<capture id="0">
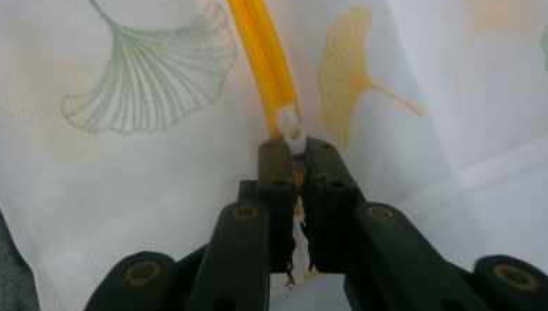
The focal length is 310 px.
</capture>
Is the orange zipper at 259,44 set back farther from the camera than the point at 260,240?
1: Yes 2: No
1
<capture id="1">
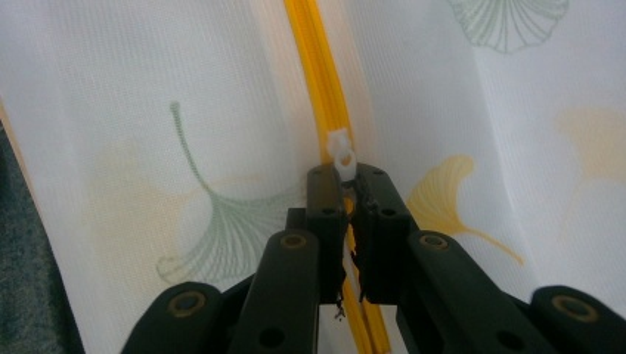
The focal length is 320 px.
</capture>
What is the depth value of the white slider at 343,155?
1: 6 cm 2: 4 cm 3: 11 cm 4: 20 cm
3
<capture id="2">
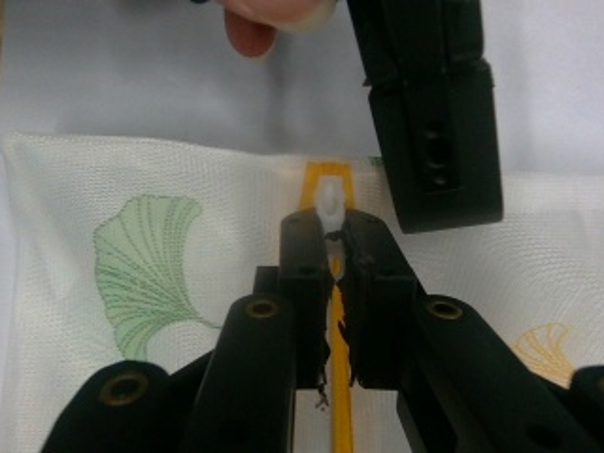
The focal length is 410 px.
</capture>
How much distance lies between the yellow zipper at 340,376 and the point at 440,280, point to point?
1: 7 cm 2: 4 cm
1
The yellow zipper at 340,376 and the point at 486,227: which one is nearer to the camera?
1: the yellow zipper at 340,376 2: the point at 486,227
1
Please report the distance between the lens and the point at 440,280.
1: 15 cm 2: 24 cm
1
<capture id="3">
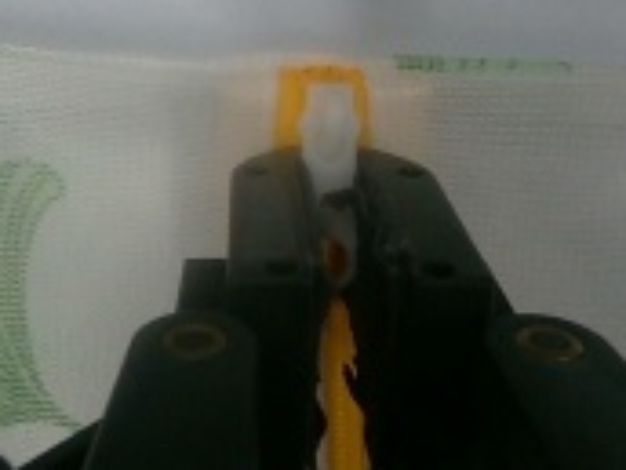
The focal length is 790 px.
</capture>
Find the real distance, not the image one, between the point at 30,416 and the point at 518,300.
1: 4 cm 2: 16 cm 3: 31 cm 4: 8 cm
4
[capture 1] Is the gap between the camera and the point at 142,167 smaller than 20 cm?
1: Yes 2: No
1
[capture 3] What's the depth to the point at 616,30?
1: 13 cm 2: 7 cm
1
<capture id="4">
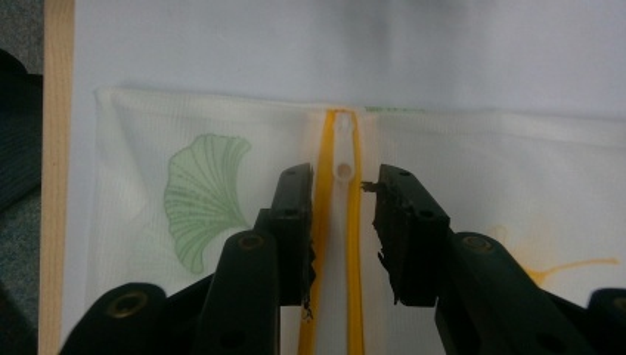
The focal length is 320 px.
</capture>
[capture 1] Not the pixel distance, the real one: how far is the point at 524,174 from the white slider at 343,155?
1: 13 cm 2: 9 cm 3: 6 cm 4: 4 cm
2
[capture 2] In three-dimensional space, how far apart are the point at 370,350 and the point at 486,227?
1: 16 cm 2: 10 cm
2
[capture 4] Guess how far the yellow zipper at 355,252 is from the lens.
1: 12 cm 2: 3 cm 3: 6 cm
1
